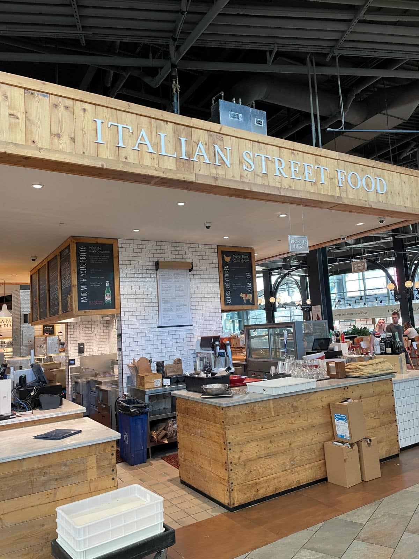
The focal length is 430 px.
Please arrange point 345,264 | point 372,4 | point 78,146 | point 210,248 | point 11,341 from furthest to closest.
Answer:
point 345,264 > point 11,341 > point 210,248 > point 372,4 > point 78,146

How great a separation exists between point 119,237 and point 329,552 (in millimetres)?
4783

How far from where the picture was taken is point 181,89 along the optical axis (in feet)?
22.1

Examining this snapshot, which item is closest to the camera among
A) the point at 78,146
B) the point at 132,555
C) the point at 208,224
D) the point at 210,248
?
the point at 132,555

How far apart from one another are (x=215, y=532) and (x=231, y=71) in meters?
5.67

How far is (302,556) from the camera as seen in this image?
9.47 ft

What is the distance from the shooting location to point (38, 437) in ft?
10.1

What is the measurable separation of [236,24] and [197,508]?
474 cm

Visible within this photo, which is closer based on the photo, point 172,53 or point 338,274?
point 172,53

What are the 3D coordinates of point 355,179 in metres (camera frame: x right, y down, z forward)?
(1.83, -1.26, 5.36)

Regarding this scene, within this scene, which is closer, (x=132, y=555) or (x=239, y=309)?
(x=132, y=555)

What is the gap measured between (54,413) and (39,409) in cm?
35

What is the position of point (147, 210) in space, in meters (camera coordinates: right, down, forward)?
(-0.74, -0.81, 5.06)

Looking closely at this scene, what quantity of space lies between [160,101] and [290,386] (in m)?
4.57

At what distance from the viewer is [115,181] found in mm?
3980

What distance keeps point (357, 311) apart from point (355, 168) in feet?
59.0

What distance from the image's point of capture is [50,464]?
284cm

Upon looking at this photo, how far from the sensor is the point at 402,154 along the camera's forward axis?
966 centimetres

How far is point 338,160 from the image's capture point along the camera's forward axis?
17.1 feet

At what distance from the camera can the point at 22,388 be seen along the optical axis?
4.45 m

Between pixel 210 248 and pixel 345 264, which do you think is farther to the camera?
pixel 345 264

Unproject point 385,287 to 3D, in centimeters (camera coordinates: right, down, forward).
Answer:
(1082, 48, 2627)

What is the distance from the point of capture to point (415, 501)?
3.59 m
